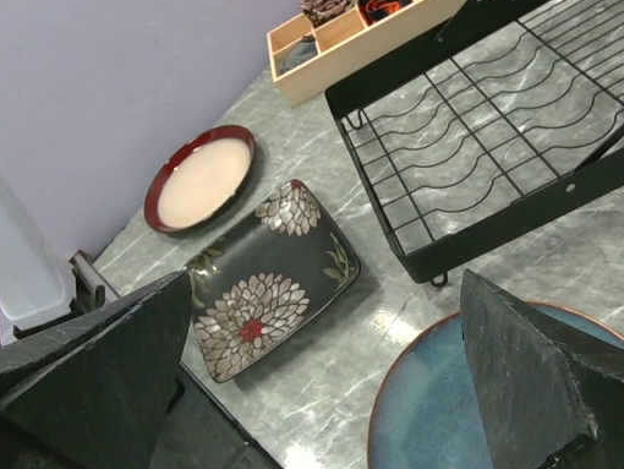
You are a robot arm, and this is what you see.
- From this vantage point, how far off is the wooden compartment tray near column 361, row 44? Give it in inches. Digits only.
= 26.4
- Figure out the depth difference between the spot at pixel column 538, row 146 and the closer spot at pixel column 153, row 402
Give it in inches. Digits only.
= 13.8
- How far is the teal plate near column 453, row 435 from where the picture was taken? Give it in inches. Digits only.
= 14.3
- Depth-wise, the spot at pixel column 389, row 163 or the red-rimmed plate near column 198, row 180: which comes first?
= spot at pixel column 389, row 163
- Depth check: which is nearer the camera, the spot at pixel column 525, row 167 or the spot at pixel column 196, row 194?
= spot at pixel column 525, row 167
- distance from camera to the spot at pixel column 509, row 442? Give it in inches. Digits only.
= 4.0
